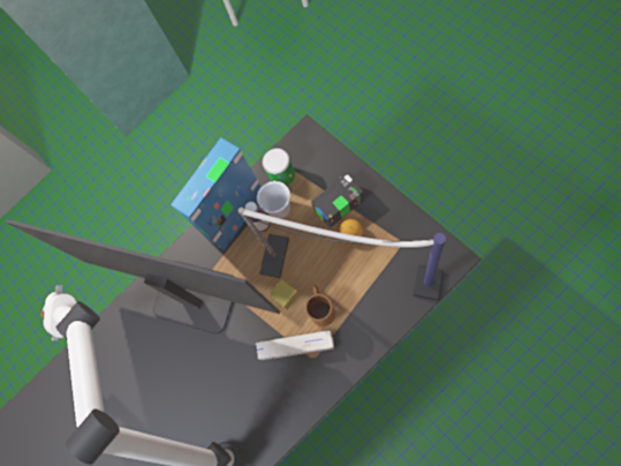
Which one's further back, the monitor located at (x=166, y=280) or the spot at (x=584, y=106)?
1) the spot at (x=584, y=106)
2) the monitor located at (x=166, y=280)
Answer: 1
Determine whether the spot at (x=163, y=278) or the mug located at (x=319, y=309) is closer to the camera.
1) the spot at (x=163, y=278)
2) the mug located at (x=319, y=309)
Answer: 1
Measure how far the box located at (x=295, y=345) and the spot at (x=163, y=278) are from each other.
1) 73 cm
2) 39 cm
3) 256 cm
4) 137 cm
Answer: 2
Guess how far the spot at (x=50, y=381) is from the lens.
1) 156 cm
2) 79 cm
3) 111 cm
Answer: 1
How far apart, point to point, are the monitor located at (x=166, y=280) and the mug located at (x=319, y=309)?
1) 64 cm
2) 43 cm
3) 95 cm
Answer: 2
